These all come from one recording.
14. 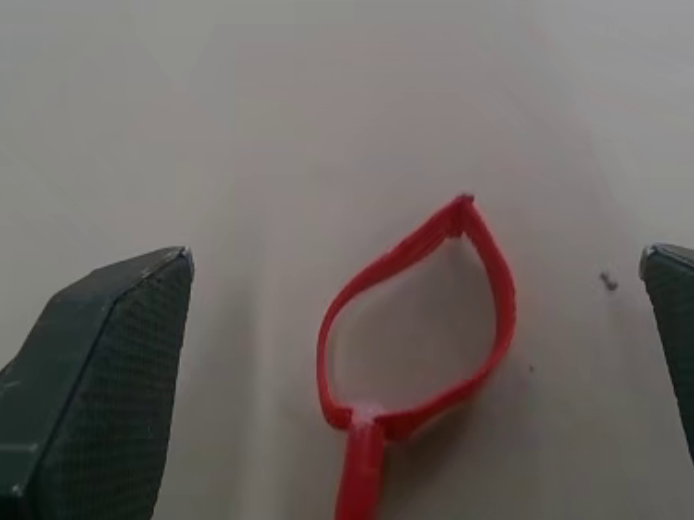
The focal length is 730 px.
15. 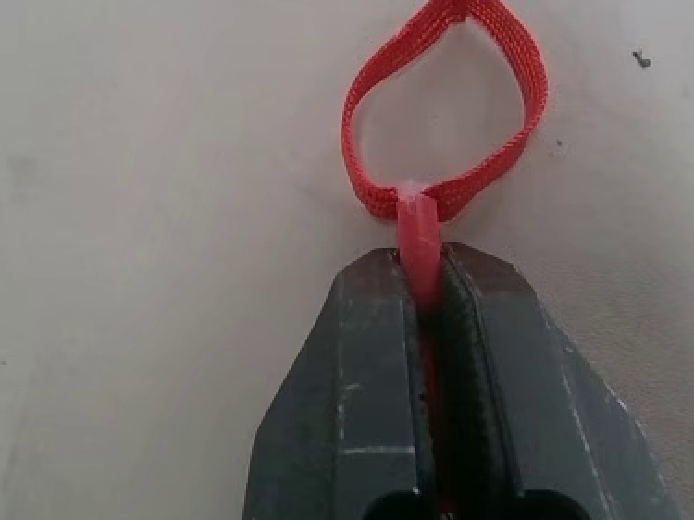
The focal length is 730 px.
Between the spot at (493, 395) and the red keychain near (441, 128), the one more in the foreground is the spot at (493, 395).
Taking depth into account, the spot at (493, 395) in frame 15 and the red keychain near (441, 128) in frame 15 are 0.057 m apart.
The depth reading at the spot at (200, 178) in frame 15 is 0.114 m.
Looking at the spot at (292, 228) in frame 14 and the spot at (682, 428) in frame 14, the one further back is the spot at (292, 228) in frame 14.
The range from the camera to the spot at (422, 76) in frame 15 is 0.117 m.
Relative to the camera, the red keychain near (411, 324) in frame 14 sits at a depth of 0.119 m.
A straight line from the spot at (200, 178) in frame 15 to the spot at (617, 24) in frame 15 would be 0.072 m long.
